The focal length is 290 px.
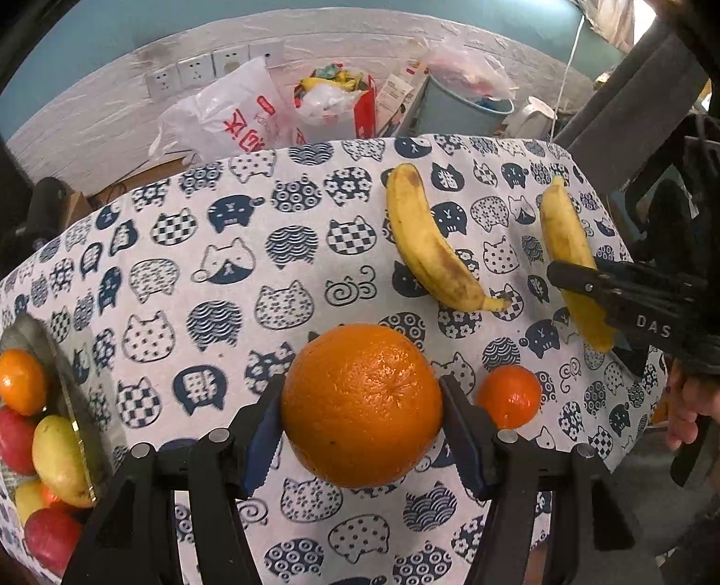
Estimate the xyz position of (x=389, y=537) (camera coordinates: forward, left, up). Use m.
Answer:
(0.142, -0.020, -0.166)

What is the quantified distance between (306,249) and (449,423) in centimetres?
16.6

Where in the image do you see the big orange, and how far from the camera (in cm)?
(361, 405), 8.3 cm

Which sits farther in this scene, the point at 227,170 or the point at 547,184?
the point at 547,184

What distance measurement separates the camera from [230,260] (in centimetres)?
20.0

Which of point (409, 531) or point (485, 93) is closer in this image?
point (409, 531)

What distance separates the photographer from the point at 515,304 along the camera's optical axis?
23.6 cm

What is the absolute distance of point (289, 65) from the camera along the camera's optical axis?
20.36 inches

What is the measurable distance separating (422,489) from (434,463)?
0.022 meters

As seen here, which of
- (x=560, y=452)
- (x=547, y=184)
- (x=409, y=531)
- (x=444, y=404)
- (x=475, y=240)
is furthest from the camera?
(x=547, y=184)

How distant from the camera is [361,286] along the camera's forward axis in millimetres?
218

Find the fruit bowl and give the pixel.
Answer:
[60, 381]

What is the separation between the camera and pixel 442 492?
0.162 metres

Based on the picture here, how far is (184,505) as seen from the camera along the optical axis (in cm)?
12.0

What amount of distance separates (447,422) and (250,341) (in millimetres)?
139

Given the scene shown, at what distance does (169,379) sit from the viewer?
154 mm

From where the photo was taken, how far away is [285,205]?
0.733 feet

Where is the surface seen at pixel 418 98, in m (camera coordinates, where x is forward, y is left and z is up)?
(0.596, -0.146, 0.494)

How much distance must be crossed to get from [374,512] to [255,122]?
68.1 centimetres
